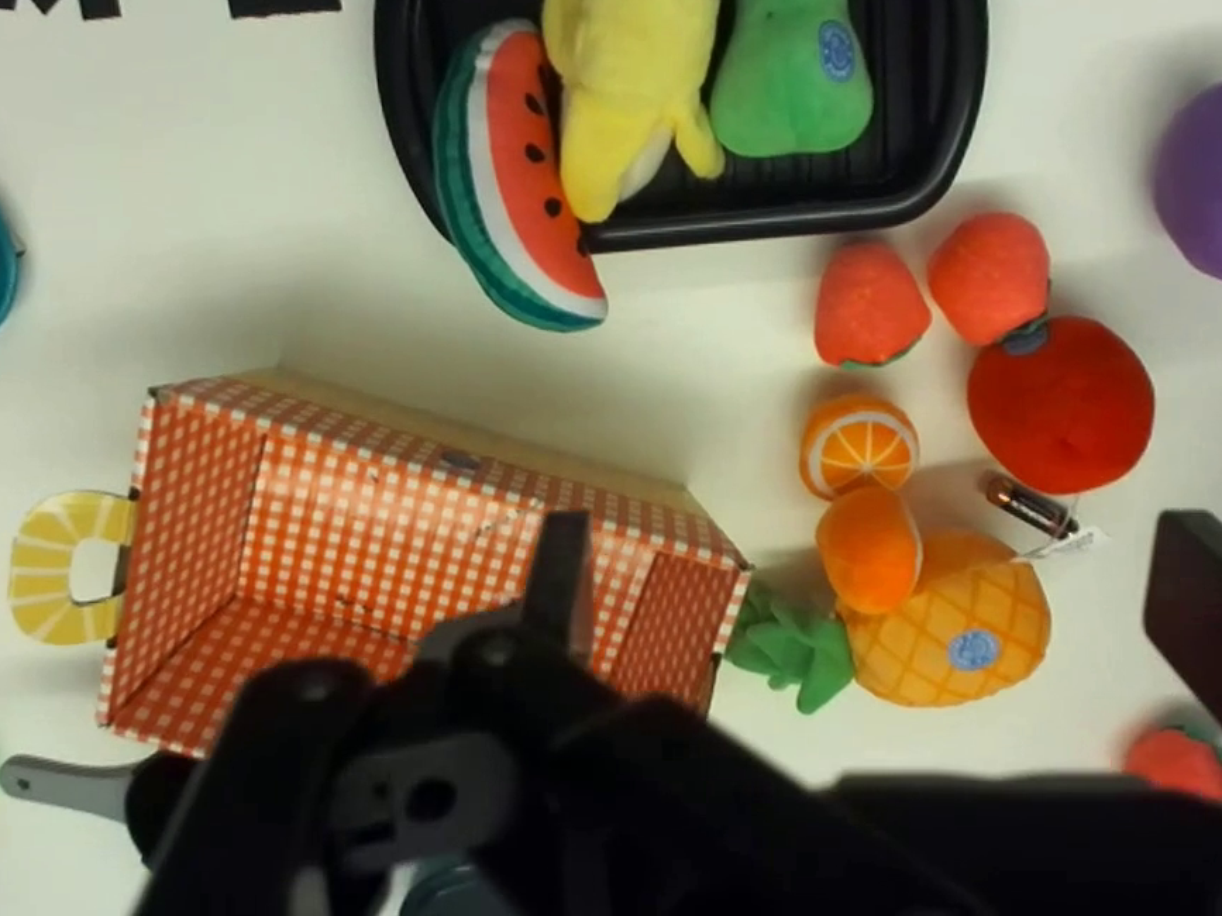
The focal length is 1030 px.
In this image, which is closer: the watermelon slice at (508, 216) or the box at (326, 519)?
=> the watermelon slice
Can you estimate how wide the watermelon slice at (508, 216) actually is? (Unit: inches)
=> 2.0 in
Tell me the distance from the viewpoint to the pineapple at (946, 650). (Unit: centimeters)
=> 47.9 cm
